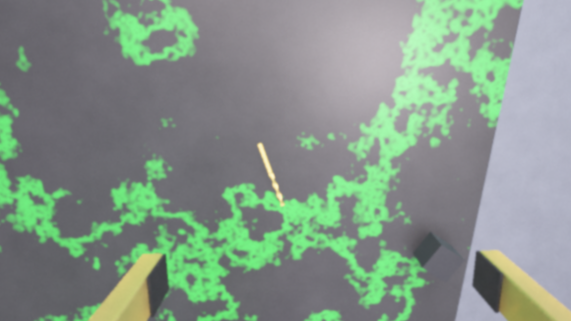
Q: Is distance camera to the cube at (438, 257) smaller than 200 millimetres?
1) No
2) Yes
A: 1) No
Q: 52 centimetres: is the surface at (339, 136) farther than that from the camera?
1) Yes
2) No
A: 2) No
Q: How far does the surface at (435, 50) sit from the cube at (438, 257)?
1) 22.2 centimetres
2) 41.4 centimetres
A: 1) 22.2 centimetres
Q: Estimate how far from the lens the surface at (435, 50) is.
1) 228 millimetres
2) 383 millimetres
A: 2) 383 millimetres
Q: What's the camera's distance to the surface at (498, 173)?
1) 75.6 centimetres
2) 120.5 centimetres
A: 2) 120.5 centimetres
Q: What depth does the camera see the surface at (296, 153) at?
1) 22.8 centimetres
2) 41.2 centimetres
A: 2) 41.2 centimetres
